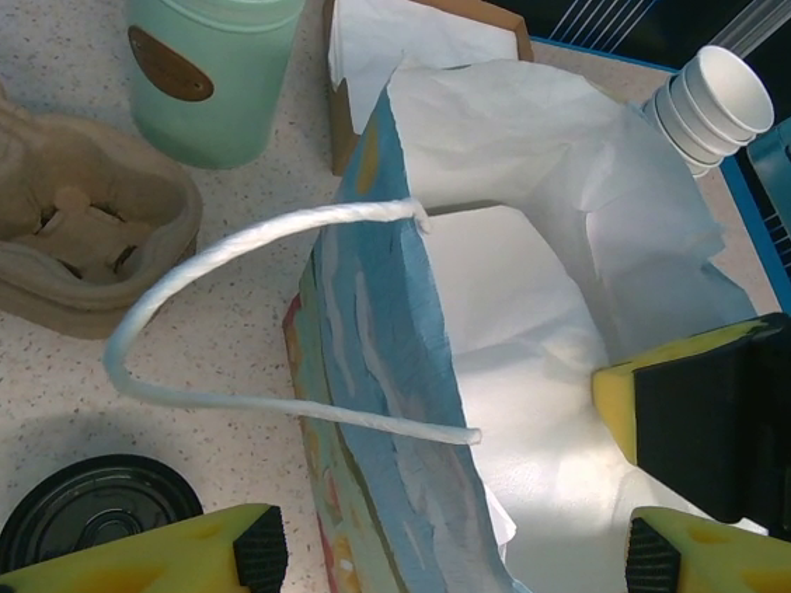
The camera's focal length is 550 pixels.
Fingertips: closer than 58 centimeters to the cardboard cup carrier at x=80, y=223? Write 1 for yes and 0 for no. 1
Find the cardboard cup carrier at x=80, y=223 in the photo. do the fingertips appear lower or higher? lower
